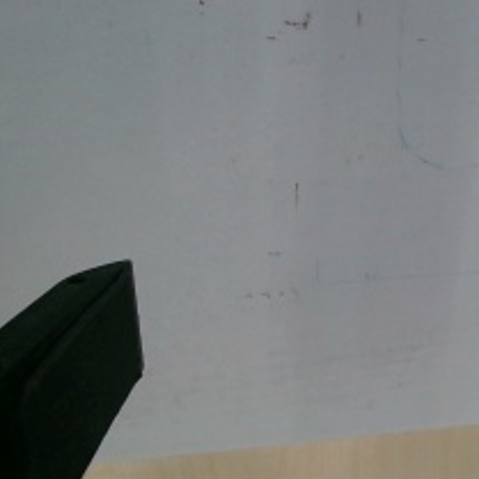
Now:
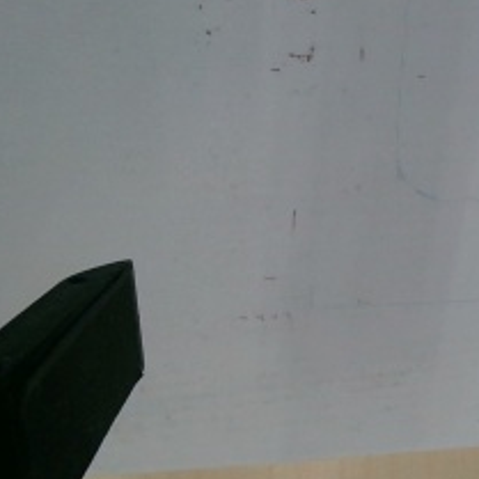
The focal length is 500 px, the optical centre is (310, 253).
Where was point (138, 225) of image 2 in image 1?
[139, 204]
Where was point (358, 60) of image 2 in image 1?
[356, 26]
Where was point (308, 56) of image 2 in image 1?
[304, 22]
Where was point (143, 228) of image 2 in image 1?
[143, 206]
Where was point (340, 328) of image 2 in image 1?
[348, 304]
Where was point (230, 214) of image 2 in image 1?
[231, 189]
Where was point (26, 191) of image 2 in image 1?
[24, 172]
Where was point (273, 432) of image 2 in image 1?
[284, 412]
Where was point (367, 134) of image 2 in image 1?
[368, 102]
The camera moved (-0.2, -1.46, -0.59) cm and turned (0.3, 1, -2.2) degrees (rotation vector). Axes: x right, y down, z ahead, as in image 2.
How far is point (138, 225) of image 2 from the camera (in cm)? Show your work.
Match in image 1: (139, 204)
Lens distortion: small
Corrected for the turn = (139, 204) rotated by (-0.3, -1, 2.2) degrees = (131, 200)
Shift in y = 200 - 225 = -25 px
Pixels from centre = 200 - 253 = -53 px
Depth = (focal length * move down - pixels from centre * move ahead) / shift = (500 * (-1.46) - (-53) * (-0.59)) / (-25) = (-730 - 31.27) / (-25) = -761.27 / (-25) = 30.5 cm
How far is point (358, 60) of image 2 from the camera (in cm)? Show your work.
Match in image 1: (356, 26)
Lens distortion: small
Corrected for the turn = (356, 26) rotated by (-0.3, -1, 2.2) degrees = (356, 31)
Shift in y = 31 - 60 = -29 px
Pixels from centre = 31 - 253 = -222 px
Depth = (focal length * move down - pixels from centre * move ahead) / shift = (500 * (-1.46) - (-222) * (-0.59)) / (-29) = (-730 - 130.98) / (-29) = -860.98 / (-29) = 29.7 cm
